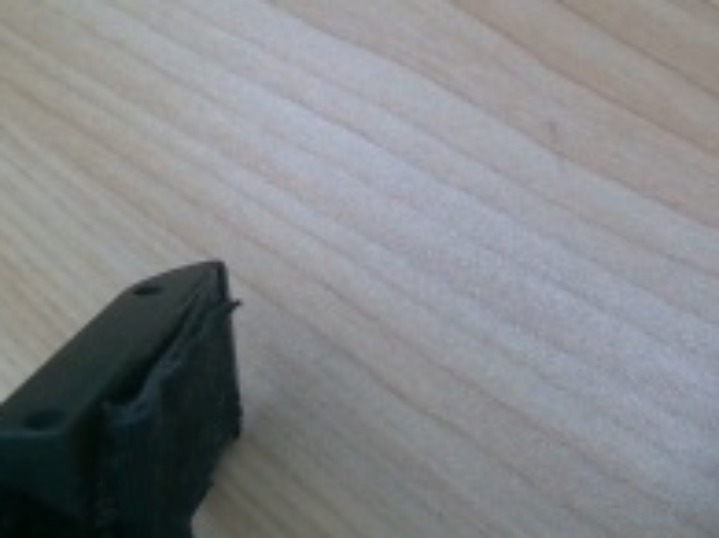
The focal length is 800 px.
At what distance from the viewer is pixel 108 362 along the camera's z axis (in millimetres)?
70

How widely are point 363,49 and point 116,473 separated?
8.9 centimetres

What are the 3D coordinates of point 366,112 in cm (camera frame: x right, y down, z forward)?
(0.2, -2.5, 12.8)

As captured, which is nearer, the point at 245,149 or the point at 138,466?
the point at 138,466

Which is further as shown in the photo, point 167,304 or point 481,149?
point 481,149

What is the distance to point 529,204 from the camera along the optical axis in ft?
0.383

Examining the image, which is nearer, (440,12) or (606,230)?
(606,230)

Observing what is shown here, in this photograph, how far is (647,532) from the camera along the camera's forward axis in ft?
0.307

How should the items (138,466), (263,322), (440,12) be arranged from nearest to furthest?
1. (138,466)
2. (263,322)
3. (440,12)

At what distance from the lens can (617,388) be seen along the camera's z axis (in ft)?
0.334

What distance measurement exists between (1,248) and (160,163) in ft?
0.083

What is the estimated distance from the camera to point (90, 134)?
0.131 meters

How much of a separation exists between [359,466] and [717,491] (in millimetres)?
44

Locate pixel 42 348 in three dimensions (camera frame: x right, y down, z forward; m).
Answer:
(-0.042, 0.011, 0.114)

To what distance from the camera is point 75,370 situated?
0.070 metres

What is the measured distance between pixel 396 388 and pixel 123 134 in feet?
0.200

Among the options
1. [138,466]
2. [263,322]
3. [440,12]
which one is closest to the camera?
[138,466]

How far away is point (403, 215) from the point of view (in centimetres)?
11.8

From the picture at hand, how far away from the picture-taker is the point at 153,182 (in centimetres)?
12.6

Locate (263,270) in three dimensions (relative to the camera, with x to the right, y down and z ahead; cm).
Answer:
(-1.3, 0.0, 11.6)

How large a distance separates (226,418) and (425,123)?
5.5 cm

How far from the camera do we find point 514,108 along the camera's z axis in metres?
0.125

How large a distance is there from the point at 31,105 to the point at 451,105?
0.068 metres
